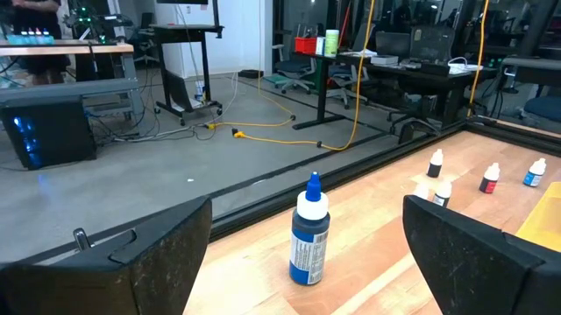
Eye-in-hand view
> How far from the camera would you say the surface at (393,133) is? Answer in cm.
around 289.0 centimeters
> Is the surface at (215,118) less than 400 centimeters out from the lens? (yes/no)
yes
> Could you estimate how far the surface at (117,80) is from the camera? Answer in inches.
around 85.9 inches
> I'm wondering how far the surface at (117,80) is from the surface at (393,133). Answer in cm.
around 252.9 centimeters
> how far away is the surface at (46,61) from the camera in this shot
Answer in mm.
around 2231 millimeters
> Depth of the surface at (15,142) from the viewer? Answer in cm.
around 195.5 centimeters
